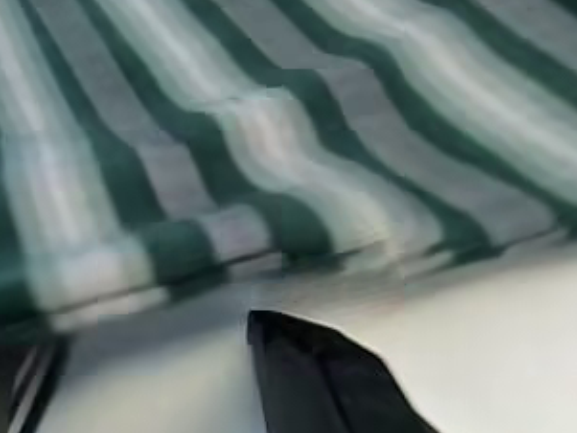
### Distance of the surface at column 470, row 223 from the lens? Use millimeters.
104

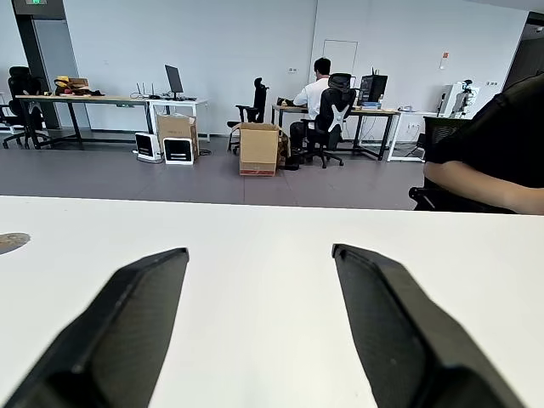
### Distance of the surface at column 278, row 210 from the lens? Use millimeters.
385

